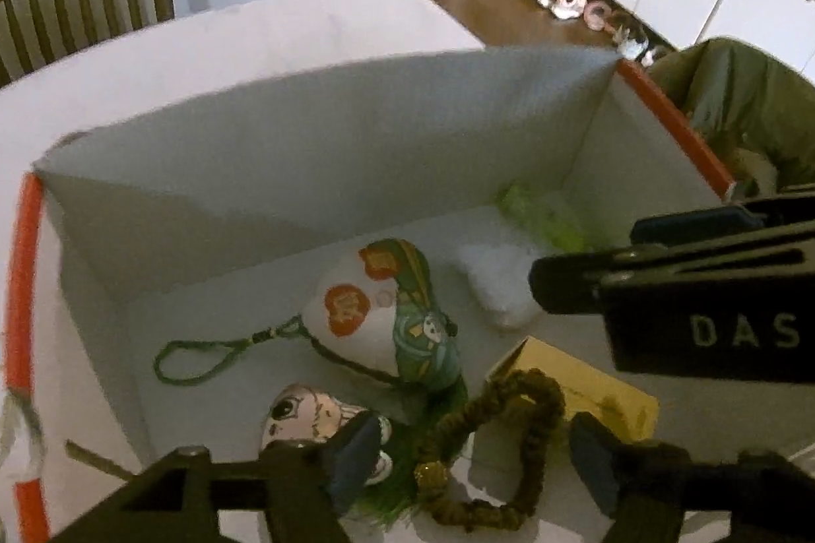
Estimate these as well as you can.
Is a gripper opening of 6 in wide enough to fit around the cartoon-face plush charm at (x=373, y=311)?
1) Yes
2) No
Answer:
1) Yes
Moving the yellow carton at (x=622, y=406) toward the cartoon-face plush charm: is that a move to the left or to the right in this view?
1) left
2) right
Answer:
1) left
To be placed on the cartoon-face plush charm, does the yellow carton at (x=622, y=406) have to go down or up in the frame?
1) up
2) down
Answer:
1) up
